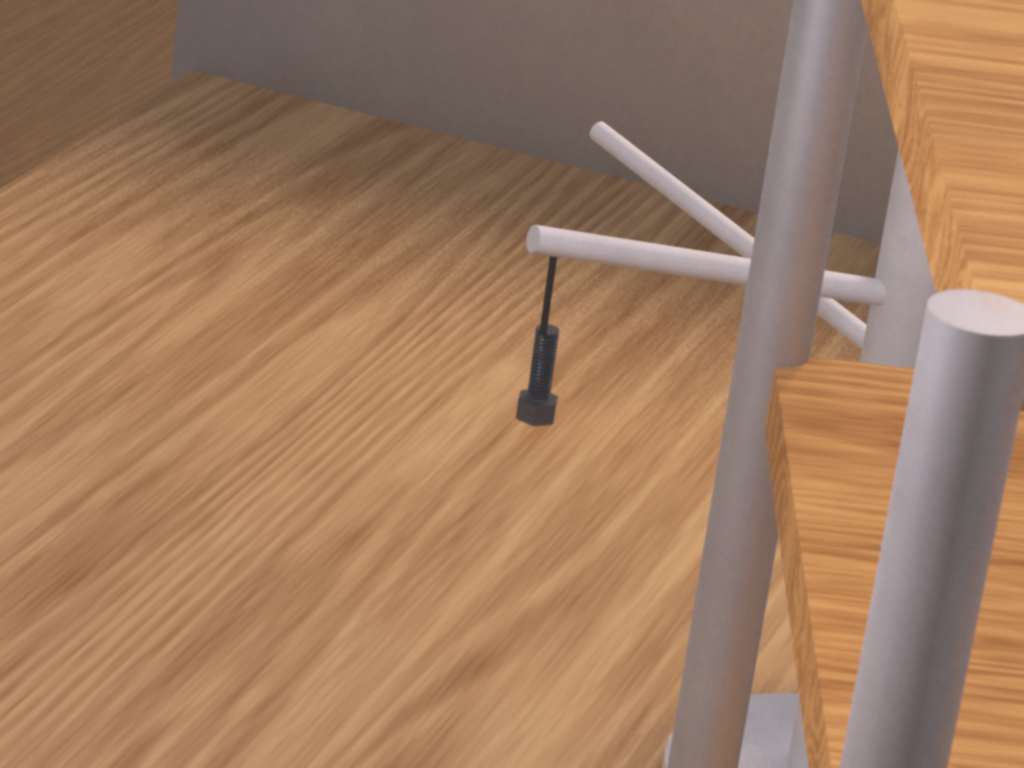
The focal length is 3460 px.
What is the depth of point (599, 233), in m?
1.72
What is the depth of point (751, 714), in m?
1.27
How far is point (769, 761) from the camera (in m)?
1.24
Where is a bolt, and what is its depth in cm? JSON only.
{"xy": [538, 393], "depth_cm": 112.3}
